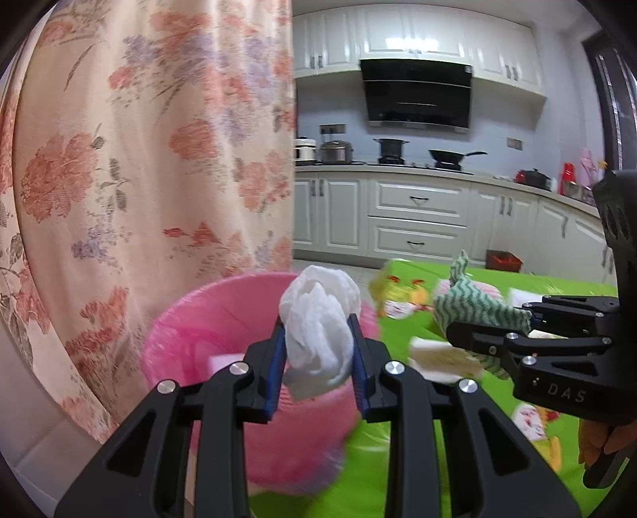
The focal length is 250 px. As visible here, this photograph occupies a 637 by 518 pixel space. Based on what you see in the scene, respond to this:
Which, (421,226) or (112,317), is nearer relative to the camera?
(112,317)

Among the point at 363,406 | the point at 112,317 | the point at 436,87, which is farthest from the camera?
the point at 436,87

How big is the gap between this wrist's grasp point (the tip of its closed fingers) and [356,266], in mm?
1860

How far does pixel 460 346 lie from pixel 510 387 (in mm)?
178

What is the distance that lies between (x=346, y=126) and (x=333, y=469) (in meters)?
2.391

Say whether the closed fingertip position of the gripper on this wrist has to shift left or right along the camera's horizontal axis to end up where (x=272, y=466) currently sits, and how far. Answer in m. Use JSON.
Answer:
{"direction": "left", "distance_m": 0.036}

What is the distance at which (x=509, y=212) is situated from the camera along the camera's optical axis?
1.323m

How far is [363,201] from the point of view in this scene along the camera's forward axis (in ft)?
5.649

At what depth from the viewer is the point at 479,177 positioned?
132.5 cm

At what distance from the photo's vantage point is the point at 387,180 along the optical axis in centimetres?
160.5

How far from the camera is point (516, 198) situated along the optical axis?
126.6 cm

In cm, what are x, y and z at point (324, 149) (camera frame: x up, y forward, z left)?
(93.7, 188.6, -6.0)

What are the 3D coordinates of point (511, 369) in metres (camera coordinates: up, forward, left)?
(-0.053, 0.084, -0.096)

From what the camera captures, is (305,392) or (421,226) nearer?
(305,392)

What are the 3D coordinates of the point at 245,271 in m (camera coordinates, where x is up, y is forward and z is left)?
(-0.017, 0.459, 0.137)

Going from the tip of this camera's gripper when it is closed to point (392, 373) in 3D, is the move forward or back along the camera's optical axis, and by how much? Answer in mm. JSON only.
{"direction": "back", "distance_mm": 56}

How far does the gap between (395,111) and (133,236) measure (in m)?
2.111

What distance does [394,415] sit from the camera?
0.065m

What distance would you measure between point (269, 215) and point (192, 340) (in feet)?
1.270

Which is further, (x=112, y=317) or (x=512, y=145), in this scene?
(x=512, y=145)

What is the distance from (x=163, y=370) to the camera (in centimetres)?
18.0

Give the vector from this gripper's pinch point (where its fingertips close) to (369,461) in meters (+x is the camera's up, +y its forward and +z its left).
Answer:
(-0.139, 0.028, -0.046)

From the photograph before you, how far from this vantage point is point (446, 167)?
159.5cm

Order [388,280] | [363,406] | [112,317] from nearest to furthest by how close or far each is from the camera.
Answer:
[363,406] < [112,317] < [388,280]

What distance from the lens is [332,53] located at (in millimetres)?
1489

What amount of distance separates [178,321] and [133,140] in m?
0.256

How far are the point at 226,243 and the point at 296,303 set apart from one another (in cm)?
33.7
